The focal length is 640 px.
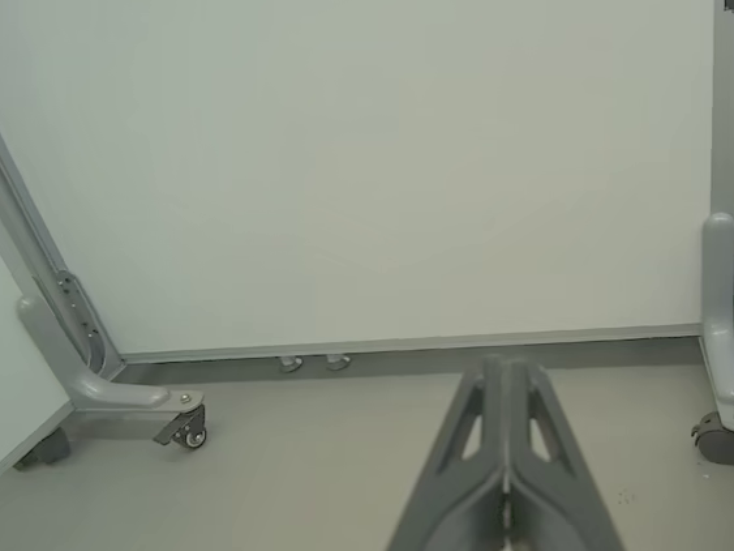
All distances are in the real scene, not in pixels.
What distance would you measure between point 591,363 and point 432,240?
0.30 meters

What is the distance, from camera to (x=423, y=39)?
0.76 meters

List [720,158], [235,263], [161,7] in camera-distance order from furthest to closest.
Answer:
[235,263]
[161,7]
[720,158]

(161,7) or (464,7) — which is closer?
(464,7)

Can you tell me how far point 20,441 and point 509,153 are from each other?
770 millimetres

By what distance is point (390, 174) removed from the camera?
33.29 inches

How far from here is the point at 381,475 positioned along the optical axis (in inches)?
32.05

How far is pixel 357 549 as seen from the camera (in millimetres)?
717

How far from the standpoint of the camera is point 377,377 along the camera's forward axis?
101.9cm

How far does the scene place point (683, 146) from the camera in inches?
28.04

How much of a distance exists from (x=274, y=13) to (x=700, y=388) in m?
0.71

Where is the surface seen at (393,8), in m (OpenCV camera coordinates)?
(0.032, -0.303, 0.754)

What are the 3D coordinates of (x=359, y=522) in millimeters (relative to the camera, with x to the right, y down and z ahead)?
(-10, 296, 754)

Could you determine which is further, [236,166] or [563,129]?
[236,166]

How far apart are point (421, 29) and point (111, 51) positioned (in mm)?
404

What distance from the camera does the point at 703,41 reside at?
662 mm

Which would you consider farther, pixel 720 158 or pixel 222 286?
pixel 222 286

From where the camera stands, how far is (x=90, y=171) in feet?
3.22

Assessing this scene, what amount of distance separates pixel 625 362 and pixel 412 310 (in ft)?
1.06

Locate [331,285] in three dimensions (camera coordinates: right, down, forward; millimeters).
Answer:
(-49, 16, 951)

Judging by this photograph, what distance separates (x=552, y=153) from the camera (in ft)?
2.51

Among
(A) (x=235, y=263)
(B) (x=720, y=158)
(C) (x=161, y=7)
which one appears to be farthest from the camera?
(A) (x=235, y=263)

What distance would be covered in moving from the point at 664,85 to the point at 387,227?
0.39 m
